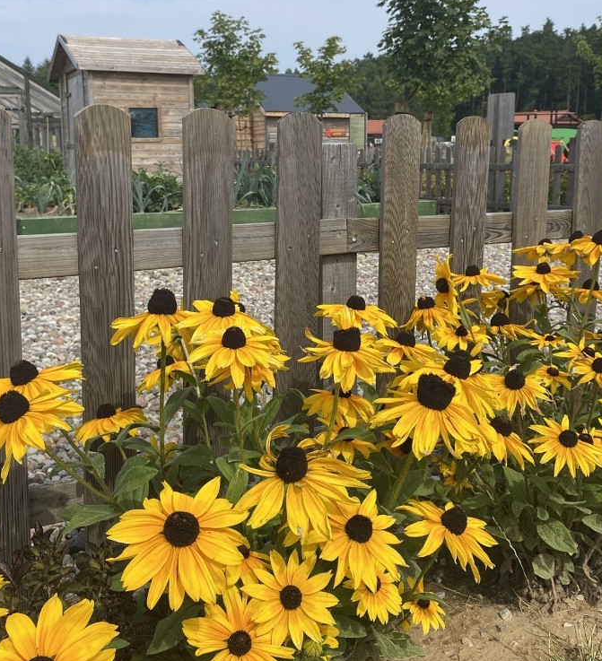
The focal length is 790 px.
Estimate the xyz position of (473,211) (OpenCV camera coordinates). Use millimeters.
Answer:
(796, -550, 3681)

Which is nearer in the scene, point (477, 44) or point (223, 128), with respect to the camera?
point (223, 128)

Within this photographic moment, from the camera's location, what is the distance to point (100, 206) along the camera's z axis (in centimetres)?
269

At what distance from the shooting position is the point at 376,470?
264 cm

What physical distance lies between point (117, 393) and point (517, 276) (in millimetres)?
1695

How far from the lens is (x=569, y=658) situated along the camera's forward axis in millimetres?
2438

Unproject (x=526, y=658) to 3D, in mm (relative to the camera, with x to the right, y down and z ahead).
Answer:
(708, 1033, 2456)

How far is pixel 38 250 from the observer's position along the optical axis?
2671 mm

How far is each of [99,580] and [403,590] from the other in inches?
33.7

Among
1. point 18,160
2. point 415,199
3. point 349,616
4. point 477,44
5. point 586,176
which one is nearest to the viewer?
point 349,616

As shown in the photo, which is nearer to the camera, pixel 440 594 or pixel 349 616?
pixel 349 616

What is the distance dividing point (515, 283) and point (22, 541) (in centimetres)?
260

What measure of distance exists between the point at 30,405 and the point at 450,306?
5.60ft

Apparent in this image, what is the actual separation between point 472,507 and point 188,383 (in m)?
1.02

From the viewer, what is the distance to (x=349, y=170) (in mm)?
3265

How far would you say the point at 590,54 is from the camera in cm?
3749

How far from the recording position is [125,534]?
164 cm

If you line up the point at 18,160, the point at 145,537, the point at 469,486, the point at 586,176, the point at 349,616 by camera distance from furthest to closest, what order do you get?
1. the point at 18,160
2. the point at 586,176
3. the point at 469,486
4. the point at 349,616
5. the point at 145,537

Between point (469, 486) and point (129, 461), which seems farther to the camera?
point (469, 486)

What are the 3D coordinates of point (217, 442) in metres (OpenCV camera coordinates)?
(-0.32, 0.44, 3.06)

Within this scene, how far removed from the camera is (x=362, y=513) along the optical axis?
1.96 meters

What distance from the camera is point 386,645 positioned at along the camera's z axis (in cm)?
217

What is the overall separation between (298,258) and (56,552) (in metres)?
1.54
